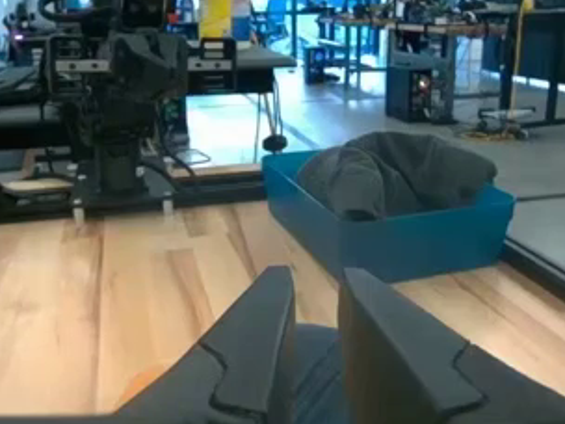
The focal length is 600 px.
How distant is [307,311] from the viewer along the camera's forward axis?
0.511 metres

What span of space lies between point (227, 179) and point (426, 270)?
1.094ft

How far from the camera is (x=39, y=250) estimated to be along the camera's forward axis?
63.1cm

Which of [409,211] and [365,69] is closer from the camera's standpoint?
[409,211]

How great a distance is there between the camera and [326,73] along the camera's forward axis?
16.520 feet

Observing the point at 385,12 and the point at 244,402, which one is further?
the point at 385,12

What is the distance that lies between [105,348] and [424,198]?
0.333 m

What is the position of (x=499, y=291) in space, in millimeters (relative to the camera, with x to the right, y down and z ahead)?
(191, 70, 541)

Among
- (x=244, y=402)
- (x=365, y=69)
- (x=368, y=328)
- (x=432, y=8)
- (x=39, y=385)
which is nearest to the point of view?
(x=244, y=402)

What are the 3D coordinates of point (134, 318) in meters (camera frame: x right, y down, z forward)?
(-0.122, 0.088, 0.497)

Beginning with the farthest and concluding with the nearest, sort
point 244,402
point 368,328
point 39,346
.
point 39,346
point 368,328
point 244,402

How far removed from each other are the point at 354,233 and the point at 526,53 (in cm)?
430.5

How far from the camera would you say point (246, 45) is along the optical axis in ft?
3.943

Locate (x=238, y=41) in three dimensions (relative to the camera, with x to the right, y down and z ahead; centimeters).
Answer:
(-8.8, -34.2, 119.8)

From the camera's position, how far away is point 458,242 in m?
0.563

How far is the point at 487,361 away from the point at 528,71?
474.1 centimetres

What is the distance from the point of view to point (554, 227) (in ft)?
9.391

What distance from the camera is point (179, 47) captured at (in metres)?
0.558

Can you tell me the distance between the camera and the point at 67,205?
722 millimetres

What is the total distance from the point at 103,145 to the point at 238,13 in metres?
0.562

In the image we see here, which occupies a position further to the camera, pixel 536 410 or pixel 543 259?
pixel 543 259

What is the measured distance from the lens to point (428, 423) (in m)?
0.067

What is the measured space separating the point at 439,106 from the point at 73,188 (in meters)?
4.160
